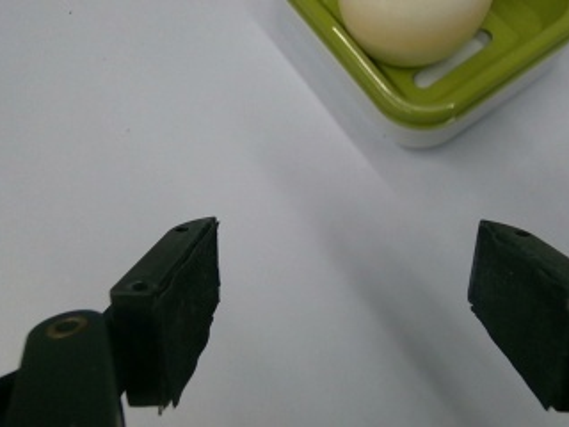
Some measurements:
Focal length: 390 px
How far does the camera sit from the spot at 8,299?
=> Along the camera's viewing axis, the spot at 8,299 is 8.4 inches out.
How far does the camera sit from the spot at 564,136?
=> Along the camera's viewing axis, the spot at 564,136 is 6.4 inches out.
How far does the camera sit from the spot at 212,337?
=> Along the camera's viewing axis, the spot at 212,337 is 7.1 inches out.
How far does the camera sit from the spot at 63,137?
=> Along the camera's viewing axis, the spot at 63,137 is 8.9 inches out.
How far does the camera sit from the spot at 329,104?
=> Along the camera's viewing axis, the spot at 329,104 is 7.5 inches out.
